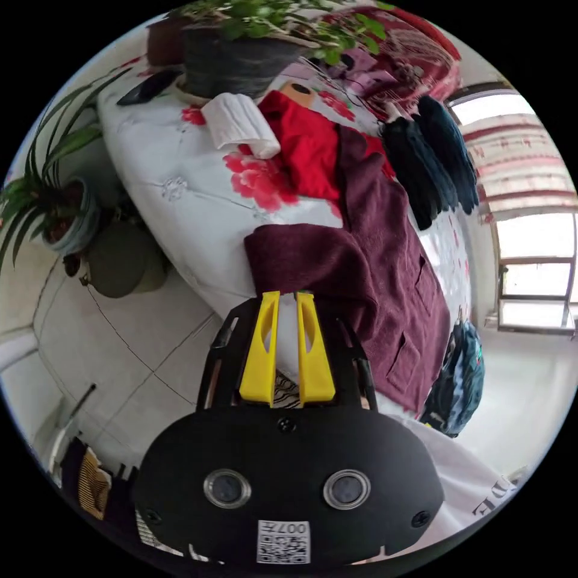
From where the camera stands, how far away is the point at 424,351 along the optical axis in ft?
1.82

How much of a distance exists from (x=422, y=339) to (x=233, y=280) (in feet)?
2.28

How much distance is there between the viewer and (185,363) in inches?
42.14

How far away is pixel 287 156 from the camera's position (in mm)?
239

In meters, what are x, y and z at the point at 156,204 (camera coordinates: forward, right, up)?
(0.187, -0.201, 0.135)

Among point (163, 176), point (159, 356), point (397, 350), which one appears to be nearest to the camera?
point (163, 176)

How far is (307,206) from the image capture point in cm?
29.0

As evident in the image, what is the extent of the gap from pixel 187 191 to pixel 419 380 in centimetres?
96.6

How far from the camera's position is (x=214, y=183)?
21.5cm

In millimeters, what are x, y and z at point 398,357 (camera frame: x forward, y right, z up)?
(441, 339, -199)

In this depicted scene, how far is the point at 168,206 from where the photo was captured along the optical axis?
0.633 feet

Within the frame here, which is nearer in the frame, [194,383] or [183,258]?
[183,258]

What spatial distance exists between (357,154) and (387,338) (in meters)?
0.47

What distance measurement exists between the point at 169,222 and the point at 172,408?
4.892 feet

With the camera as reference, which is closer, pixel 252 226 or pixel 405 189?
pixel 252 226

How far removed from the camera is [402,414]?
1.641ft

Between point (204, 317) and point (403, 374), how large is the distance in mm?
1226

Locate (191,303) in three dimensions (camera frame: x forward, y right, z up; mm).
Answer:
(1100, -705, -72)

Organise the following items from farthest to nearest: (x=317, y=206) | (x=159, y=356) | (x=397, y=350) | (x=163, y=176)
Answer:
(x=159, y=356) > (x=397, y=350) > (x=317, y=206) > (x=163, y=176)

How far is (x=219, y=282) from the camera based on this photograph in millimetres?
235

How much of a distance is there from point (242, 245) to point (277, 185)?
13.1 centimetres

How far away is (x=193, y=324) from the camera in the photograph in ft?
3.62

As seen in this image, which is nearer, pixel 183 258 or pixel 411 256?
pixel 183 258
